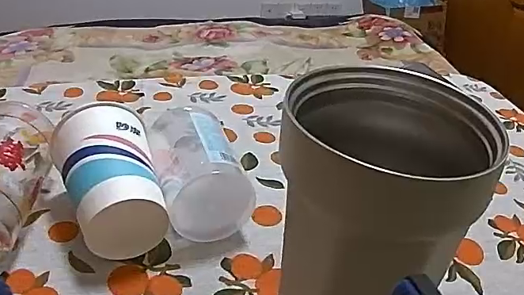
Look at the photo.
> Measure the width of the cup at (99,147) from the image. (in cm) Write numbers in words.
five centimetres
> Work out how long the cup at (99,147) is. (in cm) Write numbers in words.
ten centimetres
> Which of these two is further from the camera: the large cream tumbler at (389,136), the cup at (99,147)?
the cup
